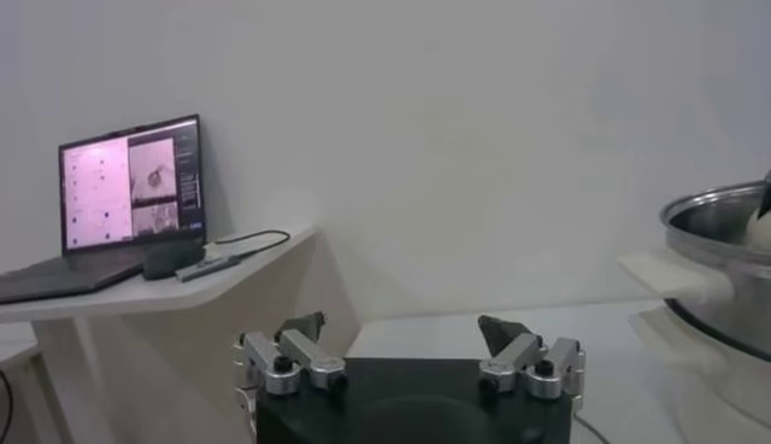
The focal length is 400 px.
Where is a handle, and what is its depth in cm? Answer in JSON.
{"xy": [676, 278], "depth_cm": 29.3}
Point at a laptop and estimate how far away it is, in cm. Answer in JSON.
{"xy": [129, 171], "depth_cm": 87.4}
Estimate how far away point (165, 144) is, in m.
0.853
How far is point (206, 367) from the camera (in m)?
0.918
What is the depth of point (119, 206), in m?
0.870
